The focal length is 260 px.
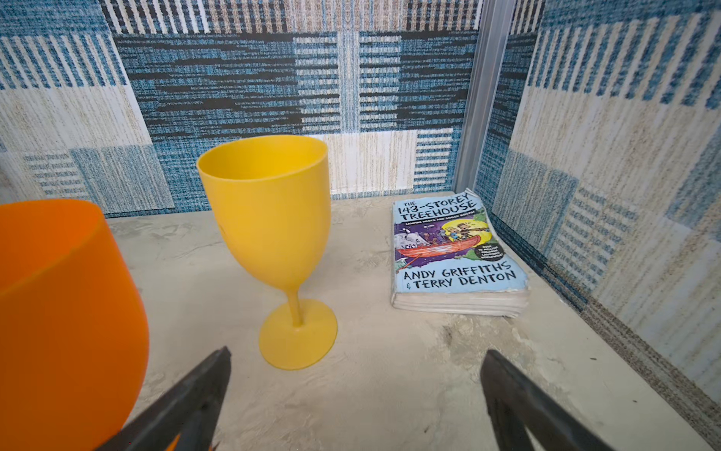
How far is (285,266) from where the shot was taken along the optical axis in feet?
0.553

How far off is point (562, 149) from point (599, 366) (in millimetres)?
230

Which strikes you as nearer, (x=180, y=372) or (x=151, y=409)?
(x=151, y=409)

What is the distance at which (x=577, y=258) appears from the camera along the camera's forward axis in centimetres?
31.8

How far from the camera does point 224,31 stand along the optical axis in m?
0.372

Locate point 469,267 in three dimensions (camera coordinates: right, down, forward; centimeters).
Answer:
(11.9, 4.3, 28.1)

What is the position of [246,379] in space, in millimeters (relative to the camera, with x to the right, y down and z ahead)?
(-96, 120, 214)

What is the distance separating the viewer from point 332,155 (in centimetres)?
48.0

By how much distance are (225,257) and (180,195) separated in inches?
8.68

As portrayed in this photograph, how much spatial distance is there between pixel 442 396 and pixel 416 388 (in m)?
0.020

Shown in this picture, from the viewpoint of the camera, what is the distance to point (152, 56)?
0.371 m

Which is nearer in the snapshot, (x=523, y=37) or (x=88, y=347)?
(x=88, y=347)

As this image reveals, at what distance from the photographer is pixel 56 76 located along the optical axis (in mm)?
364

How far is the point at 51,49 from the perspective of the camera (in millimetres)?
349

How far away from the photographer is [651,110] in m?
0.235

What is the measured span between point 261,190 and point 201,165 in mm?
50

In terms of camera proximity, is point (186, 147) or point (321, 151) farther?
point (186, 147)

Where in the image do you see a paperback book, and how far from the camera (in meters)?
(457, 250), 0.307 meters
